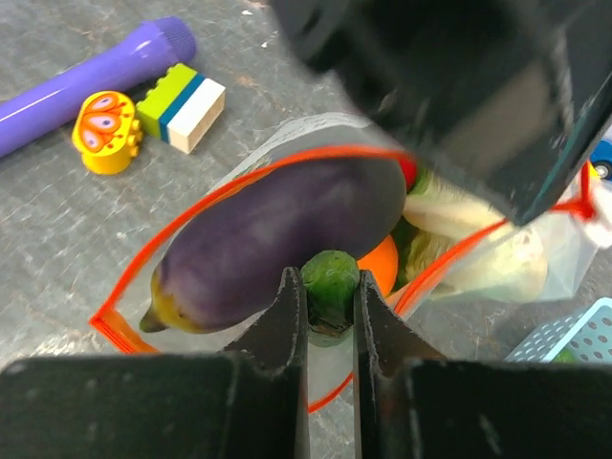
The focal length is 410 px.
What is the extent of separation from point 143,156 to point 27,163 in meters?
0.088

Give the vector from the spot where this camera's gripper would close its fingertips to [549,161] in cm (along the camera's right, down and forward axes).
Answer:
(4.7, -3.3, -5.6)

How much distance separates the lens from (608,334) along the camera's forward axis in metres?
0.343

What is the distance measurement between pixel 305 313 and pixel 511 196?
59 millimetres

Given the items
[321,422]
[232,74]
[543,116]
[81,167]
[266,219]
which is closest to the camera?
[543,116]

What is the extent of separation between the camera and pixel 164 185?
0.375 meters

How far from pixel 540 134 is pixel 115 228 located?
1.112 ft

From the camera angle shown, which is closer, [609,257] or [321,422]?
[321,422]

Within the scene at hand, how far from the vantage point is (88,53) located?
407 mm

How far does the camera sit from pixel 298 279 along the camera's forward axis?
0.417 feet

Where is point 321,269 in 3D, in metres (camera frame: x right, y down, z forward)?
(0.005, 0.012, 0.128)

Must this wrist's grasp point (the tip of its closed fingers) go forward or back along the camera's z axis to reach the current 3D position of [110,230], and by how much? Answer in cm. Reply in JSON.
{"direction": "forward", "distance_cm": 20.2}

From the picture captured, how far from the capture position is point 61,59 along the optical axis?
39.9 centimetres

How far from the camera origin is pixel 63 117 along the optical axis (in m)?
0.355

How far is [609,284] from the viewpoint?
44.4 cm

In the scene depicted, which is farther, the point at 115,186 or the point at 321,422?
the point at 115,186

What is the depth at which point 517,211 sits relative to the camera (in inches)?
4.15

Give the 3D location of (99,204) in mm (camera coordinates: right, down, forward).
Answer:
(-170, -21, 357)

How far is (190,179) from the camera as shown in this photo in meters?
0.382

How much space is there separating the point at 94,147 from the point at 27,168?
63 millimetres

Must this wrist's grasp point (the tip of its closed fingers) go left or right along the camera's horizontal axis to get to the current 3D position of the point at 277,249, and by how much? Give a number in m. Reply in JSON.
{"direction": "left", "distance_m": 0.021}

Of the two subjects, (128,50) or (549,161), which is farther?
(128,50)

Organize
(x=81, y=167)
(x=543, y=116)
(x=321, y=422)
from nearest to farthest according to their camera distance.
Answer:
(x=543, y=116) → (x=321, y=422) → (x=81, y=167)

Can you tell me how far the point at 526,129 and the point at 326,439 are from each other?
31.1cm

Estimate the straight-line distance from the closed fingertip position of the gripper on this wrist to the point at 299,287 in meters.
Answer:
0.031

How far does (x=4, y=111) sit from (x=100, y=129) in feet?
0.225

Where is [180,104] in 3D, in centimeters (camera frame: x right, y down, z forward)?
(-10.9, -10.9, 37.1)
